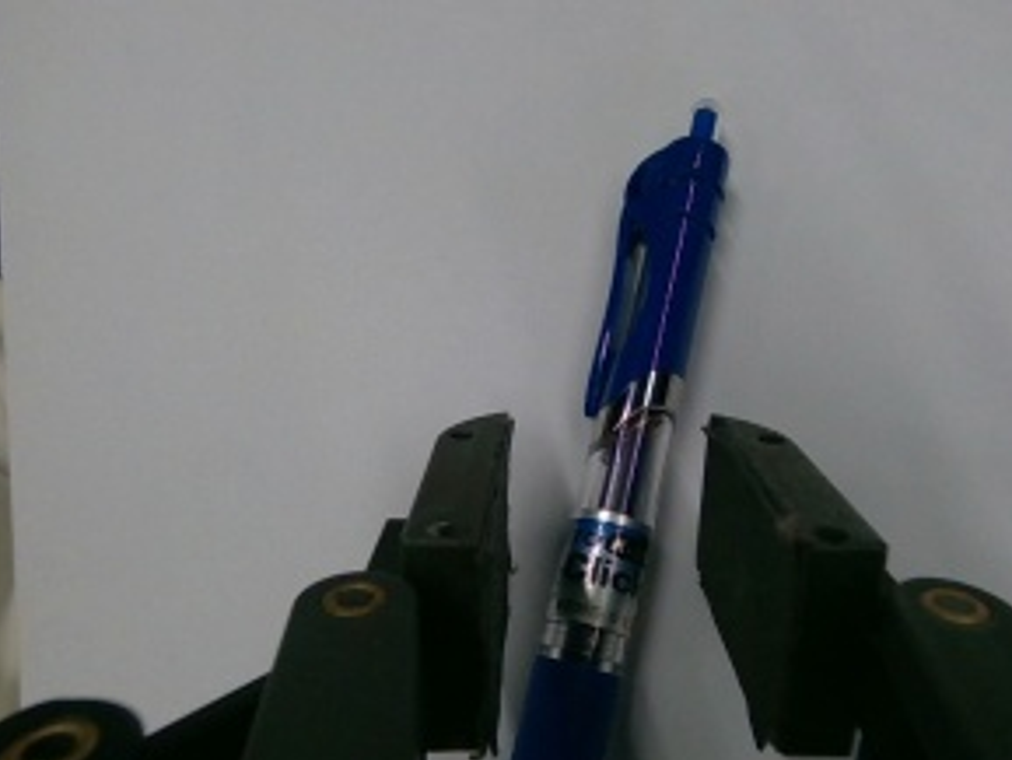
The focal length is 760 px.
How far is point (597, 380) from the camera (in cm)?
11.7
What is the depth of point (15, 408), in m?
0.133
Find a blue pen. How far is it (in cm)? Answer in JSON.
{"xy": [674, 190], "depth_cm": 12.4}
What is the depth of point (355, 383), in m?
0.128
